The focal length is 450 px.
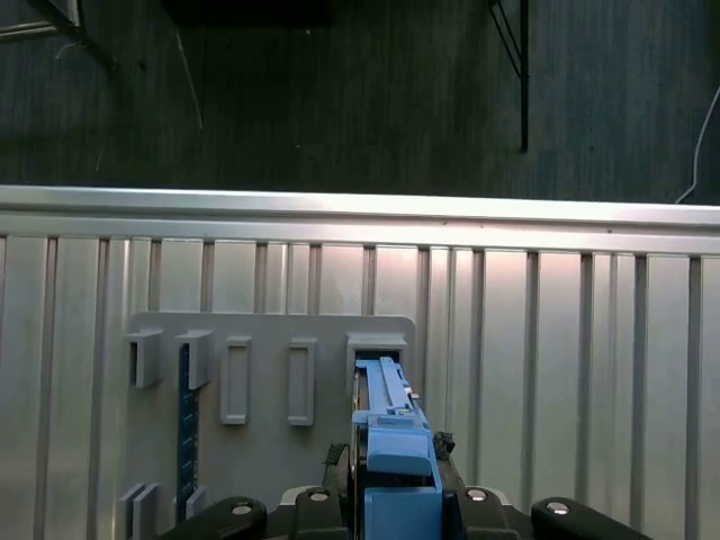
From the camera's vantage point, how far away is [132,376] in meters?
0.297

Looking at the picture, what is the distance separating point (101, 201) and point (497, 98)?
3.519ft

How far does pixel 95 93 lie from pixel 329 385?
1229 millimetres

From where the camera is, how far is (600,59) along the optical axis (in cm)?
116.6

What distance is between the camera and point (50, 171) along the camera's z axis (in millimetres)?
1166

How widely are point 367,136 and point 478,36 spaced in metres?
0.399

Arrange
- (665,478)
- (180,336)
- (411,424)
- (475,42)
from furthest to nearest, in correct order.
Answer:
(475,42) > (665,478) > (180,336) > (411,424)

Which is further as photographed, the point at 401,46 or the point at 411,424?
the point at 401,46

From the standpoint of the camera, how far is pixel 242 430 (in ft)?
1.037

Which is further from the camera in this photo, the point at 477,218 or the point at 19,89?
the point at 19,89

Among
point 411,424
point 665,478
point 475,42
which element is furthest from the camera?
point 475,42

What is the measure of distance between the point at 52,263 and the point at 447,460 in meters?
0.329

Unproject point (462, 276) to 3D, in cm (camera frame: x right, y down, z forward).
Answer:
(7.5, 0.1, 32.5)

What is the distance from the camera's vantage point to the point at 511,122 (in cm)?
115.2

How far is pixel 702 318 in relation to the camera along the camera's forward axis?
321 millimetres

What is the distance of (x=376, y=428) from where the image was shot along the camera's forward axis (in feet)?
0.445

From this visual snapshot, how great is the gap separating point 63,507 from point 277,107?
1030mm

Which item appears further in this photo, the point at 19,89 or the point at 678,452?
the point at 19,89

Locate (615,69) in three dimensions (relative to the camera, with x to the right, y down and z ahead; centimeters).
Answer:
(67.7, -54.5, 116.5)

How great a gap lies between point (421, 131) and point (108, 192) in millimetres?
944

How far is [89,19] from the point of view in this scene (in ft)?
3.845

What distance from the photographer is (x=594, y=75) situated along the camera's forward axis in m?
1.164

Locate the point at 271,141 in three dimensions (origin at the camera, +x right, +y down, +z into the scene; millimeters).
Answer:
(-229, -347, 1151)
